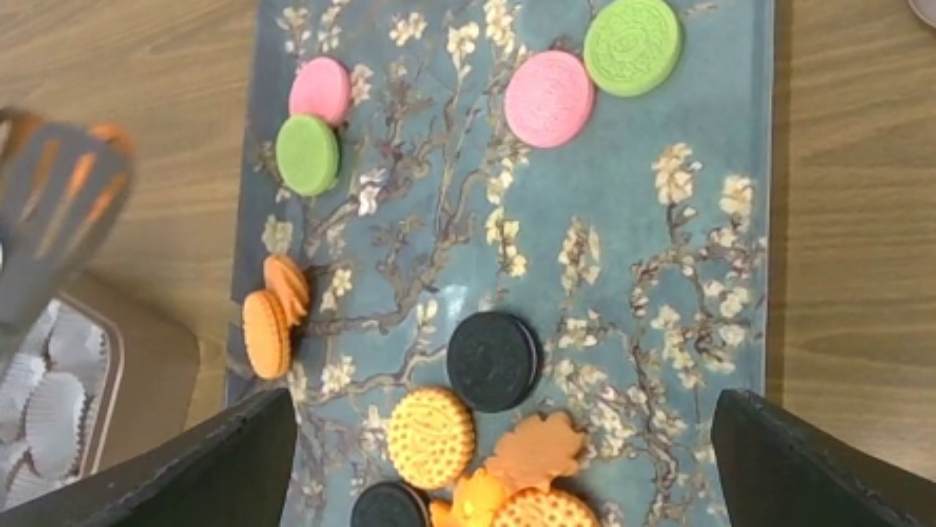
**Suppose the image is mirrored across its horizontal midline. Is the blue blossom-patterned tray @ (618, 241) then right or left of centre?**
Right.

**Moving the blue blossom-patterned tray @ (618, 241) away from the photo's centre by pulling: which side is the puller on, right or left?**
Right.

